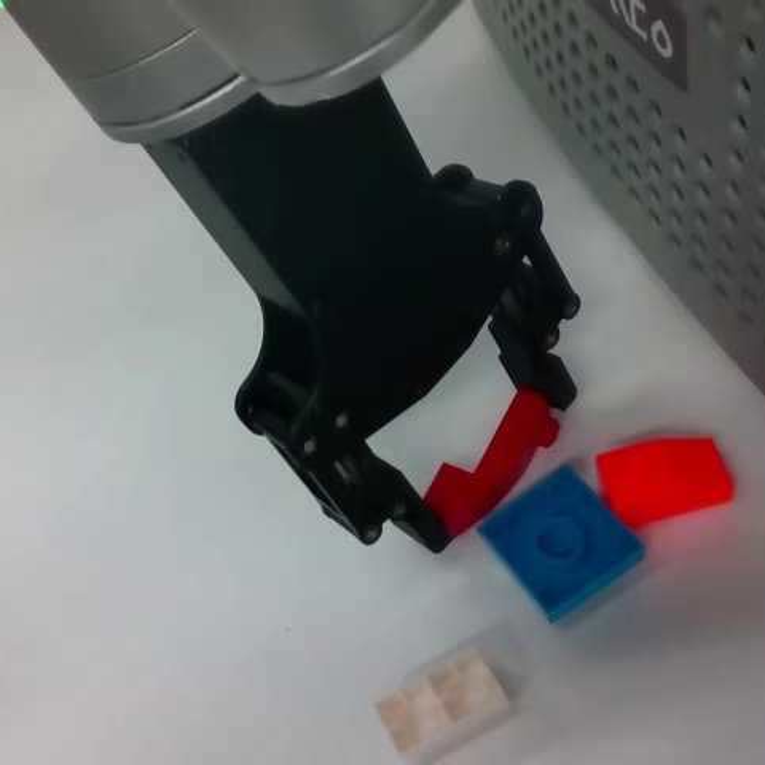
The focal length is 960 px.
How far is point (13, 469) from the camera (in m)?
0.35
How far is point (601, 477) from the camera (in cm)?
26.6
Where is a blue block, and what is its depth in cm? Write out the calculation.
Pixel: (563, 545)
Edges: (526, 494), (601, 589)
Span in the image = sqrt((601 - 526)**2 + (589 - 494)**2) = 121 px
Actual span ~ 3.2 cm
Depth = focal length * actual span / span in the image = 960 * 3.2 / 121 = 25.4 cm
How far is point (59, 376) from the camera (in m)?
0.37
